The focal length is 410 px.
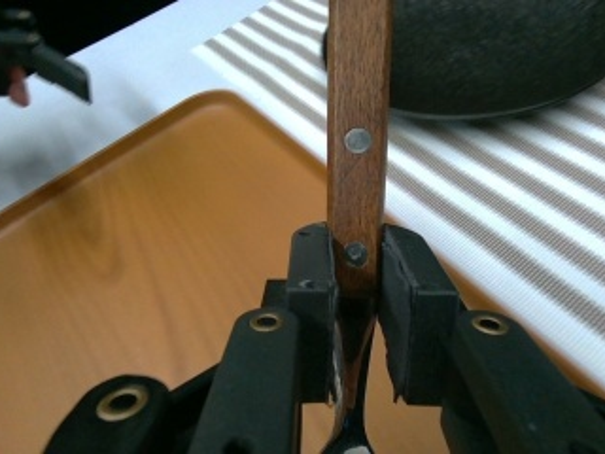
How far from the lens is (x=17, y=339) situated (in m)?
0.243

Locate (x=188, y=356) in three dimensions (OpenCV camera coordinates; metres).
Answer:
(-0.058, 0.066, 0.212)

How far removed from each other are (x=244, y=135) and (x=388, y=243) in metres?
0.234

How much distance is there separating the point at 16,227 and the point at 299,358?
0.320 m

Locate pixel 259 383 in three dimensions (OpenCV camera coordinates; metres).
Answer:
(-0.006, 0.021, 0.054)

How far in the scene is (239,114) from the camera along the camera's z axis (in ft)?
1.052

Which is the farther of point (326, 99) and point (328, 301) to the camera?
point (326, 99)

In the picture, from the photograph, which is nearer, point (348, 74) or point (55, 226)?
point (348, 74)

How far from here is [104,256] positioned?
266 mm

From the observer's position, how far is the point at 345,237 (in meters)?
0.088

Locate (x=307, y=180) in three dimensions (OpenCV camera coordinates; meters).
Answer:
(0.003, -0.030, 0.263)

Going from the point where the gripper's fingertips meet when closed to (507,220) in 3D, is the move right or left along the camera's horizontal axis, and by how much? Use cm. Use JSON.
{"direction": "right", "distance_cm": 10.0}

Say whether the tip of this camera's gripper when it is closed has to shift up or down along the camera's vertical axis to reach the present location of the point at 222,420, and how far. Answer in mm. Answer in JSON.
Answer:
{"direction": "down", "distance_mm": 16}

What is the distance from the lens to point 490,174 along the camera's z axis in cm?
23.9

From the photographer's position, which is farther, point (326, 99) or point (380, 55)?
point (326, 99)

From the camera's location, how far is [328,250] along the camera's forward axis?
8.5cm

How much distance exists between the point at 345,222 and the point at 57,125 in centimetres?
38.6

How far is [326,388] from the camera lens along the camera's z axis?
7.5 centimetres

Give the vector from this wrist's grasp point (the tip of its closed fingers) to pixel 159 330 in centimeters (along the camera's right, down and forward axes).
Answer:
(-8.9, 4.9, 11.3)

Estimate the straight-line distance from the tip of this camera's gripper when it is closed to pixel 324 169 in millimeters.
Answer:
150

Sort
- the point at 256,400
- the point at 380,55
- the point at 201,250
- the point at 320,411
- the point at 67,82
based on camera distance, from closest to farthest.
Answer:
1. the point at 256,400
2. the point at 380,55
3. the point at 320,411
4. the point at 201,250
5. the point at 67,82

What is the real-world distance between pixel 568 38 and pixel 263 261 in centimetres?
25.5

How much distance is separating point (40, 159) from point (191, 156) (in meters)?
0.150

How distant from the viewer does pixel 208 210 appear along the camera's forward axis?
0.268 metres

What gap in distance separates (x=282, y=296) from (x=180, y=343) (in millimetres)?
153

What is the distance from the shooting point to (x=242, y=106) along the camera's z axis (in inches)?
12.46

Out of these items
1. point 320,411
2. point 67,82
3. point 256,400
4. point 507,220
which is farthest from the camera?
point 67,82
